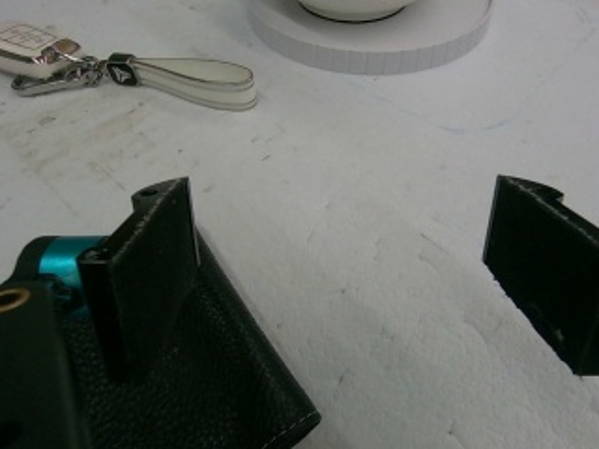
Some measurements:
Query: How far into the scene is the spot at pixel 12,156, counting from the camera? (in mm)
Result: 207 mm
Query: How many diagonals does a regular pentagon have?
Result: Five
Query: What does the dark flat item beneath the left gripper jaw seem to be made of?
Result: Black leather or imitation leather
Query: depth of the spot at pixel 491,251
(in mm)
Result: 107 mm
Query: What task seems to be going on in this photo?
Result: An open gripper handling tabletop items
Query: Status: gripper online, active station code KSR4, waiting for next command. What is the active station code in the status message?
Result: The active station code is KSR4.
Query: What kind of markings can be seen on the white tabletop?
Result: Smudges and scuff marks
